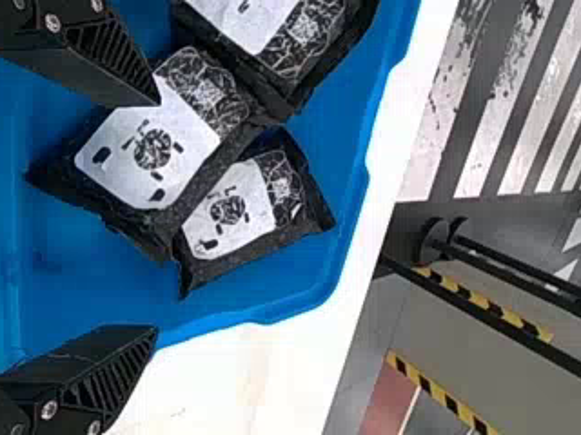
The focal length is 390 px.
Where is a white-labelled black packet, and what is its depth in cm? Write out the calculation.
Position in the image: (147, 158)
Edges: (100, 213), (218, 63)
Apparent size = √((218 - 100)² + (213 - 63)²) = 191 px
Real size ≈ 10.4 cm
Depth = focal length · real size / apparent size = 390 · 10.4 / 191 = 21.2 cm
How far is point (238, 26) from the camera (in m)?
0.212
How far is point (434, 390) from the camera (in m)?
2.439
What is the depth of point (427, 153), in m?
2.030
